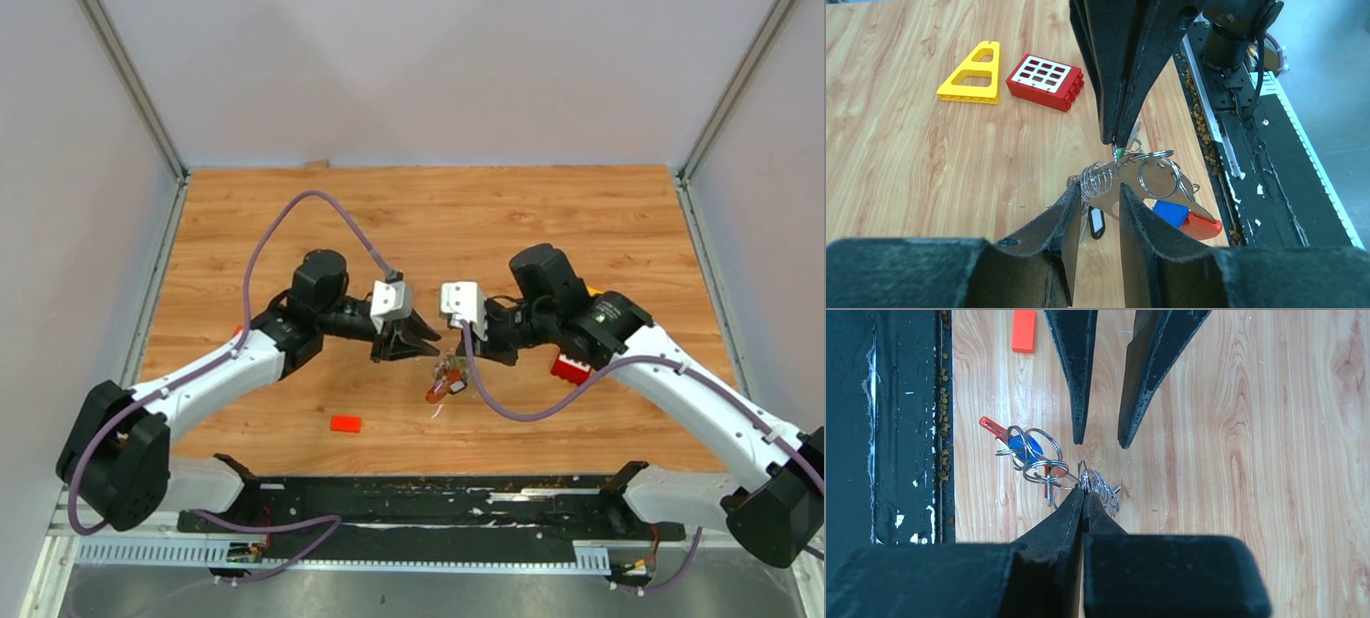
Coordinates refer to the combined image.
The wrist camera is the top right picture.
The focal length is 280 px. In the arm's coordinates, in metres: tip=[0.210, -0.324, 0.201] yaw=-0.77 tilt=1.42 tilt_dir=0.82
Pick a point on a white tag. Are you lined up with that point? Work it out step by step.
White tag: at (1097, 223)
Where the gripper would land, going straight down: (1113, 257)
Offset right in the image ≈ -0.017 m
Offset up in the image ≈ 0.036 m
Image right, in the arm's axes = (cos(yaw), sin(yaw)) = (cos(-0.77), sin(-0.77)) = (0.718, -0.696)
Image up, in the arm's axes = (-sin(yaw), cos(yaw)) = (0.696, 0.718)
Move = offset right × image right + offset up × image up = -0.017 × (0.718, -0.696) + 0.036 × (0.696, 0.718) = (0.013, 0.038) m
New position = tip + move = (0.210, -0.324) + (0.013, 0.038) = (0.223, -0.286) m
Distance to move = √(0.013² + 0.038²) = 0.040 m
Lined up (within 0.02 m)? 0.040 ≥ 0.02, so no
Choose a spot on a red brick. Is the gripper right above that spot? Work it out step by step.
Red brick: at (1044, 80)
Where the gripper would land, going straight down: (1113, 257)
Offset right in the image ≈ -0.097 m
Offset up in the image ≈ 0.241 m
Image right, in the arm's axes = (cos(yaw), sin(yaw)) = (cos(-0.77), sin(-0.77)) = (0.718, -0.696)
Image up, in the arm's axes = (-sin(yaw), cos(yaw)) = (0.696, 0.718)
Move = offset right × image right + offset up × image up = -0.097 × (0.718, -0.696) + 0.241 × (0.696, 0.718) = (0.098, 0.241) m
New position = tip + move = (0.210, -0.324) + (0.098, 0.241) = (0.308, -0.083) m
Distance to move = √(0.098² + 0.241²) = 0.260 m
Lined up (within 0.02 m)? 0.260 ≥ 0.02, so no
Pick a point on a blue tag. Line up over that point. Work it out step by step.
Blue tag: at (1171, 212)
Where the gripper would land, going straight down: (1113, 257)
Offset right in the image ≈ 0.045 m
Offset up in the image ≈ 0.005 m
Image right, in the arm's axes = (cos(yaw), sin(yaw)) = (cos(-0.77), sin(-0.77)) = (0.718, -0.696)
Image up, in the arm's axes = (-sin(yaw), cos(yaw)) = (0.696, 0.718)
Move = offset right × image right + offset up × image up = 0.045 × (0.718, -0.696) + 0.005 × (0.696, 0.718) = (0.036, -0.028) m
New position = tip + move = (0.210, -0.324) + (0.036, -0.028) = (0.246, -0.352) m
Distance to move = √(0.036² + (-0.028)²) = 0.046 m
Lined up already (within 0.02 m)? 0.046 ≥ 0.02, so no
